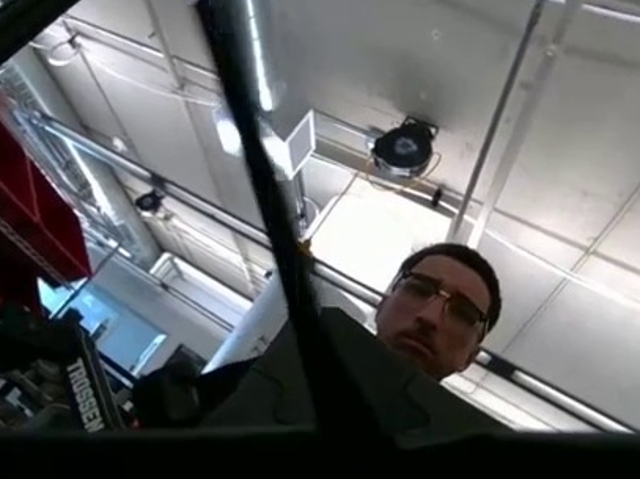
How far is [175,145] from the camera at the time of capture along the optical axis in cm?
448.0

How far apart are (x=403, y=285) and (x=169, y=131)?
154.82 inches

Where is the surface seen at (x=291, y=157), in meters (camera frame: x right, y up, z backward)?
(-0.194, 0.539, -3.368)

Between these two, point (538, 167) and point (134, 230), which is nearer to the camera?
point (538, 167)

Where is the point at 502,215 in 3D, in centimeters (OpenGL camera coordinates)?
(120.0, 15.6, -349.2)

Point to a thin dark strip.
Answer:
[280, 223]

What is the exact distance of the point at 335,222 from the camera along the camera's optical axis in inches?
158.57

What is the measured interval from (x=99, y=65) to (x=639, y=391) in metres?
5.088

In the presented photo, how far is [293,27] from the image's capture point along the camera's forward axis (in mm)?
3079

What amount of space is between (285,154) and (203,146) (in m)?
1.288

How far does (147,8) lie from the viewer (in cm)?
334.6

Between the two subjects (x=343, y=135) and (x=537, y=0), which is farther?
(x=343, y=135)

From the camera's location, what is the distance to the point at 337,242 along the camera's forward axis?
4106mm

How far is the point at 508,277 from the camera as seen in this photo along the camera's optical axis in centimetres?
395.5

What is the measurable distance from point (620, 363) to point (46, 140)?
5.240 meters

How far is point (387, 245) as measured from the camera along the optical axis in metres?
4.174

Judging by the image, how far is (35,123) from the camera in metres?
4.453

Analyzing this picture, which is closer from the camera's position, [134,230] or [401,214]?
[401,214]
